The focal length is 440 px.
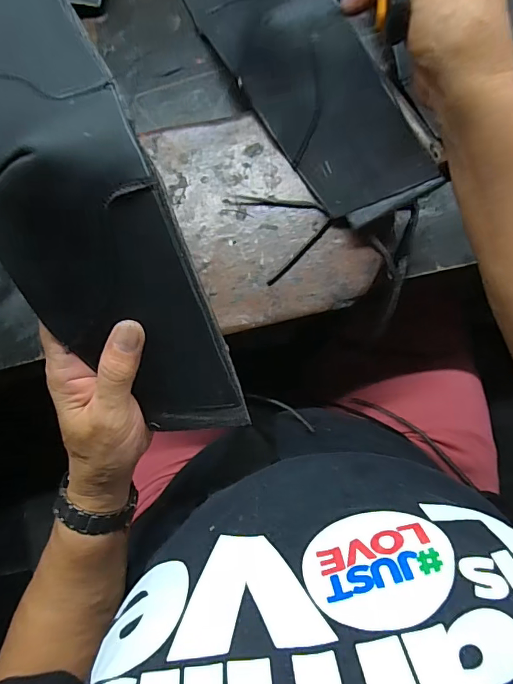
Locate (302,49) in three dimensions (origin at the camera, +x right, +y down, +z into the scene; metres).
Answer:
(0.032, -0.210, 0.332)

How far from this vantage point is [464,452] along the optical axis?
44.4 cm

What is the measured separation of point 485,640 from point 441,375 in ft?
1.093

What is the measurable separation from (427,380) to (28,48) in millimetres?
430

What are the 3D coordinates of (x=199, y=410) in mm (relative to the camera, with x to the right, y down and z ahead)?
(-37, 44, 277)

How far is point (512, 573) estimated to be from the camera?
0.195 meters

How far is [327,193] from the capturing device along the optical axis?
0.349 meters

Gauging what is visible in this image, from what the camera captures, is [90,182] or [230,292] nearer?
[90,182]

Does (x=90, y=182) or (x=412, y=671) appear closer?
(x=412, y=671)

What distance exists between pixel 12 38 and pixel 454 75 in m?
0.235

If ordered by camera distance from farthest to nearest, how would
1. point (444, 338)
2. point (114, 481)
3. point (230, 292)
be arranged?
point (444, 338) > point (230, 292) > point (114, 481)

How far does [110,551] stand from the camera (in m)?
0.302

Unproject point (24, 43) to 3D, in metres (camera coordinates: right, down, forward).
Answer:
(-0.120, -0.153, 0.226)

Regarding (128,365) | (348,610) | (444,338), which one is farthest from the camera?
(444,338)

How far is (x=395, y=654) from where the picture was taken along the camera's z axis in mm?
179

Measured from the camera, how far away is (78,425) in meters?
0.247

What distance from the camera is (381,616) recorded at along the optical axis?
0.635 feet

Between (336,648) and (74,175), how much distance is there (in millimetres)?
235

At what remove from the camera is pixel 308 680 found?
0.574 feet

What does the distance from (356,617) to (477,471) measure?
0.974 feet

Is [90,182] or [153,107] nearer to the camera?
[90,182]

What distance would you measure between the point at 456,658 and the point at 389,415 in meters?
0.305

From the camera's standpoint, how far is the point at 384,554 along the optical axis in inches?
8.58
